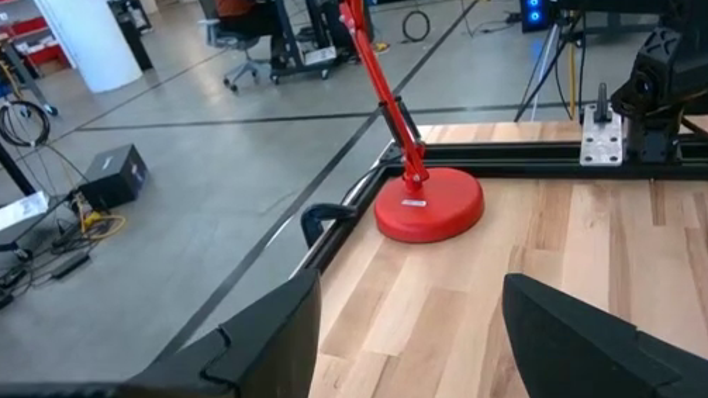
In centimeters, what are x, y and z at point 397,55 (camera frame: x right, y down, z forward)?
(40.1, -130.8, 417.9)

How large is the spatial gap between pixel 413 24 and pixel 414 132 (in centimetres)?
467.2

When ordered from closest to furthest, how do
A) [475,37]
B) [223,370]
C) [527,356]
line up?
[223,370] → [527,356] → [475,37]

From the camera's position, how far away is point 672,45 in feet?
1.531

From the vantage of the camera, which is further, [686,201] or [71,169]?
[71,169]

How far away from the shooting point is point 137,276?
2.224 m

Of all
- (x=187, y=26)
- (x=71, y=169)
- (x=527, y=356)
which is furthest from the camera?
(x=187, y=26)

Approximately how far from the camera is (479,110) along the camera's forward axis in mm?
2844

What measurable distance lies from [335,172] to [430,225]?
6.816 feet

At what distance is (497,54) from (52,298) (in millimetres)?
3374

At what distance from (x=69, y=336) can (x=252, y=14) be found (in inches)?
112.00

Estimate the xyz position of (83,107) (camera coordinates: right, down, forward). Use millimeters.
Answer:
(-3051, -1032, 5261)

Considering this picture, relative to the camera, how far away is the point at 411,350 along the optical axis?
43.3 cm

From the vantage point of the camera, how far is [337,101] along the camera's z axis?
11.669ft

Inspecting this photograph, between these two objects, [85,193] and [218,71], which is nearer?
[85,193]

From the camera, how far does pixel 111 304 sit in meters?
2.087

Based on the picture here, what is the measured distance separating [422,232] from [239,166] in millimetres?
2603

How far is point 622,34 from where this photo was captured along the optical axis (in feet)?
11.099

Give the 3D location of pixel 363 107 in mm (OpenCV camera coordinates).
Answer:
(74, -665, 3345)

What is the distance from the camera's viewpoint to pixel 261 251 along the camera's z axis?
7.051ft

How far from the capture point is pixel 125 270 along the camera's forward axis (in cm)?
229.7

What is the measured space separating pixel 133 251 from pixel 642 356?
8.796ft

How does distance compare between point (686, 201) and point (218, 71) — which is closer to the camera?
point (686, 201)
